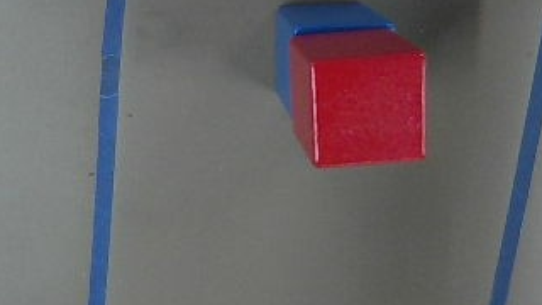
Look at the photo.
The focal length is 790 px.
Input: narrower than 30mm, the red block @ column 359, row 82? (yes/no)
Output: no
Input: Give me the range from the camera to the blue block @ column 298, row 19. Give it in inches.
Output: 15.4in
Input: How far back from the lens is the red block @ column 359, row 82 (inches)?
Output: 13.2in
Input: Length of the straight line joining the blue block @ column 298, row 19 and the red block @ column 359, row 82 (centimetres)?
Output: 6.6cm
